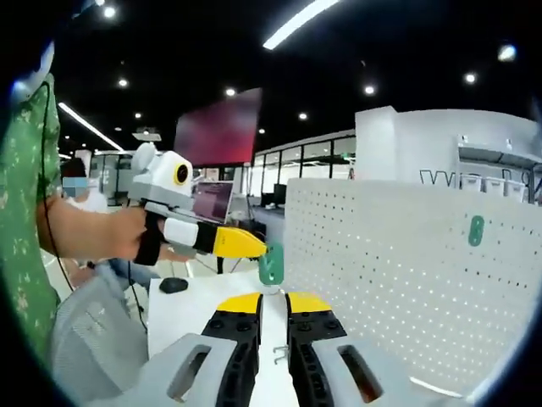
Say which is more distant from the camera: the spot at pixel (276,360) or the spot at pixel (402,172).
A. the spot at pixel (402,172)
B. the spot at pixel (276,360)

A

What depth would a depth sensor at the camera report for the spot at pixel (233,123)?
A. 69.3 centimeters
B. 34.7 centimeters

A

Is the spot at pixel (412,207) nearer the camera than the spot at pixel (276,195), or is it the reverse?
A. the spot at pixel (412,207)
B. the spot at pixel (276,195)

A

